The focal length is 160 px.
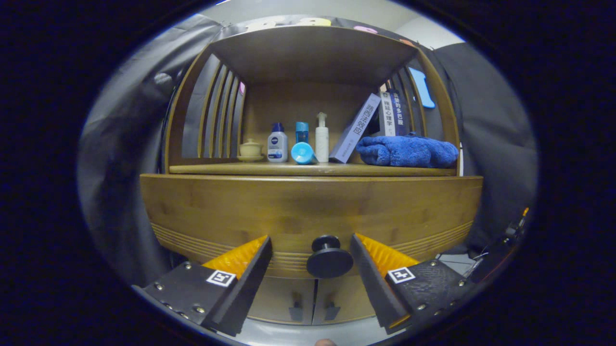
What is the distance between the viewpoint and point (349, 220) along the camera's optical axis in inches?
5.88

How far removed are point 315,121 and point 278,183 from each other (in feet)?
1.496

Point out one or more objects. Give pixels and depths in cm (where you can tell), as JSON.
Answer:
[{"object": "white pump bottle", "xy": [322, 138], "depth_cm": 48.1}, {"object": "folded blue towel", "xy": [409, 151], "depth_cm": 20.2}, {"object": "wooden countertop", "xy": [216, 168]}, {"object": "blue bottle", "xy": [302, 153], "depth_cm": 21.4}, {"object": "small lidded cup", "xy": [251, 148], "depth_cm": 43.6}]

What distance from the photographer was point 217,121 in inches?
14.63

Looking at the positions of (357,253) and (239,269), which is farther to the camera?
(357,253)

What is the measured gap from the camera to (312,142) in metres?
0.525

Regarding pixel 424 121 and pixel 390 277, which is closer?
pixel 390 277

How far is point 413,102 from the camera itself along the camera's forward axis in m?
0.311

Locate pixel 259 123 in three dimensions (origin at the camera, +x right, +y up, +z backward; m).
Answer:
(-0.191, 0.234, -0.521)

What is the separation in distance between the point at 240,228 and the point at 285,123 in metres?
0.476

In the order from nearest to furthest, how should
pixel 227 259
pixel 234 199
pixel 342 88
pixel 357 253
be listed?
pixel 227 259 → pixel 357 253 → pixel 234 199 → pixel 342 88

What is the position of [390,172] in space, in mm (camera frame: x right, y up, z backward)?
(97, 10, -178)

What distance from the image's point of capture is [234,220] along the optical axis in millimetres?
146

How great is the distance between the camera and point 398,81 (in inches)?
13.61

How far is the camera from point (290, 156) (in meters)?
0.515

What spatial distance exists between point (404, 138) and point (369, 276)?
22.7 cm

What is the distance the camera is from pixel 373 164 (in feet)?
0.907

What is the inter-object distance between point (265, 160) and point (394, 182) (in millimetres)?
424
